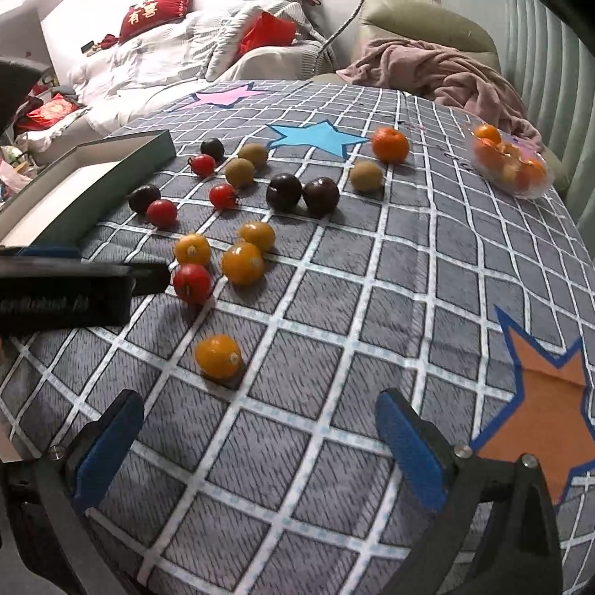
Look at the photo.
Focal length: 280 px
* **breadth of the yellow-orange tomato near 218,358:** 0.020 m
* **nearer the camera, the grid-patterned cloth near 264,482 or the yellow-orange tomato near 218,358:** the grid-patterned cloth
